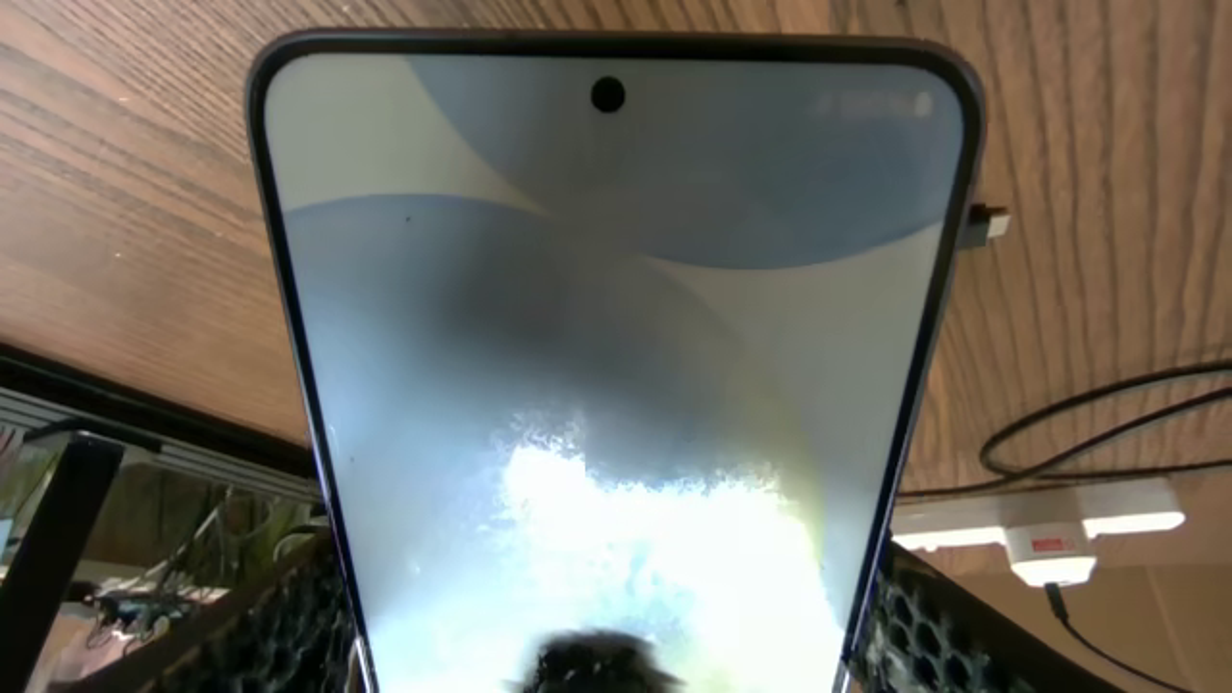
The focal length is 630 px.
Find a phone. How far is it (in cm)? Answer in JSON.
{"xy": [613, 230], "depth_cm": 6.0}
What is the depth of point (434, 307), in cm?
6.6
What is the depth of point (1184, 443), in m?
0.359
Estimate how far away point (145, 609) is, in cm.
116.0
